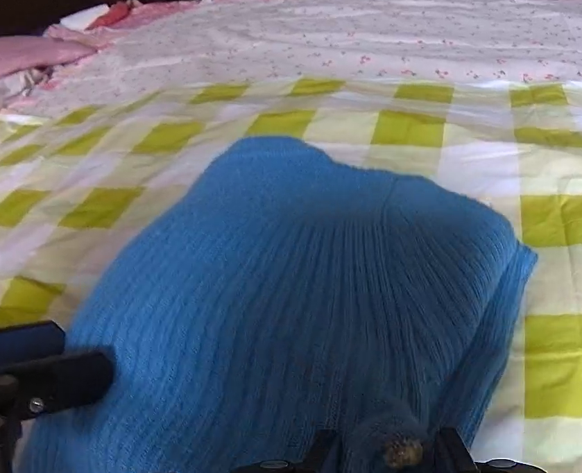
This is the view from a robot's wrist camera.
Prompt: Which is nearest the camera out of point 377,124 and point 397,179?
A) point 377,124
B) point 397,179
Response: B

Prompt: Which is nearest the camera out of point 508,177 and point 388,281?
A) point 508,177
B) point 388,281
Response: B

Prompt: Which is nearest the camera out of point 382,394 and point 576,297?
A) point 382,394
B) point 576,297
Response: A

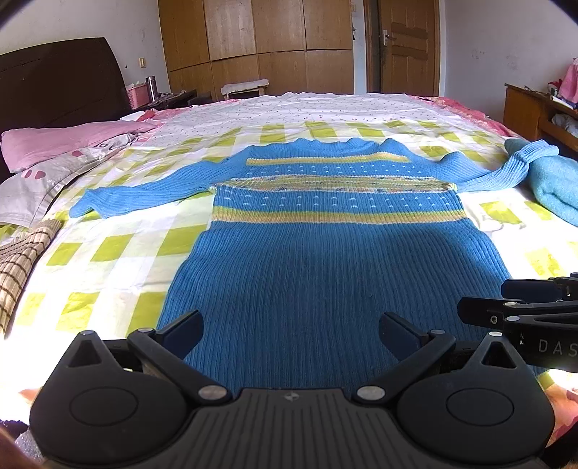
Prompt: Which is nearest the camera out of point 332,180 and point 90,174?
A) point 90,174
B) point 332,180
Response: B

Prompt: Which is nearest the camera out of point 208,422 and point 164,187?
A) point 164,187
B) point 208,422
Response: B

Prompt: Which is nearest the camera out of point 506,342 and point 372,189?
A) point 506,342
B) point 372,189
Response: A

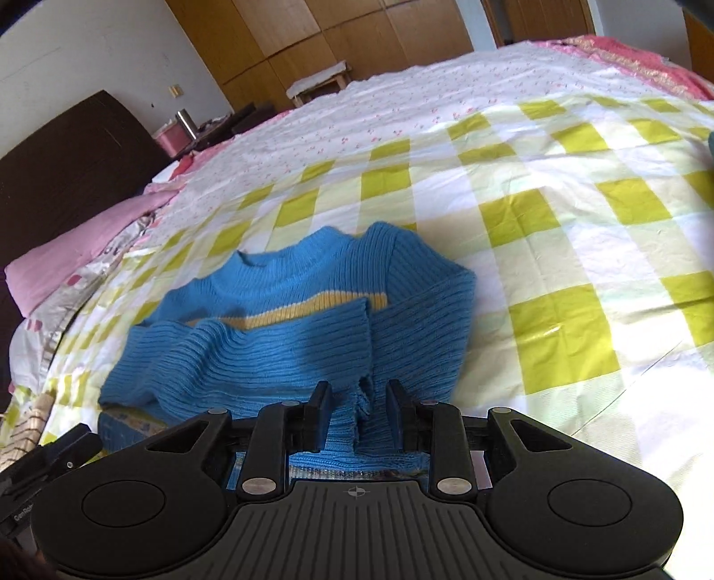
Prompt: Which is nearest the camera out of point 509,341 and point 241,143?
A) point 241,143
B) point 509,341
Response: B

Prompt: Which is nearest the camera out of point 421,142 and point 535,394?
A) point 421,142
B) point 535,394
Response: B

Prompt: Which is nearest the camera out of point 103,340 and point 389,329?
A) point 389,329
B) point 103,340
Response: A

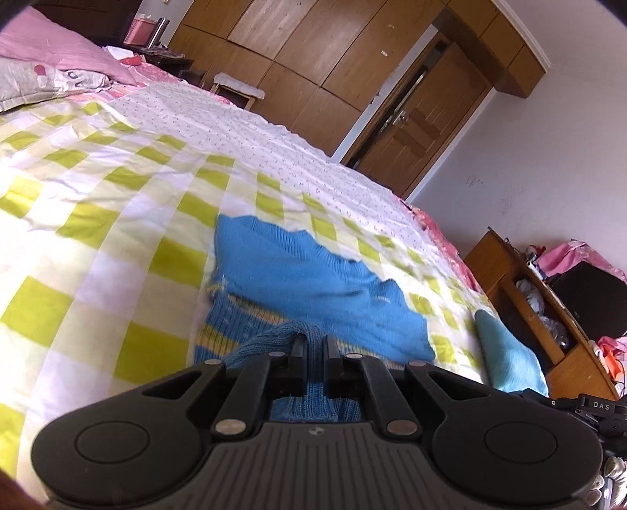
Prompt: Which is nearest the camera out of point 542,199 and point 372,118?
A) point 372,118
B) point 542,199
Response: B

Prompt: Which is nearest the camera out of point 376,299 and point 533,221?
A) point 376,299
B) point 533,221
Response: A

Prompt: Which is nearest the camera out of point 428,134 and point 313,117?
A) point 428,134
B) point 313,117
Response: B

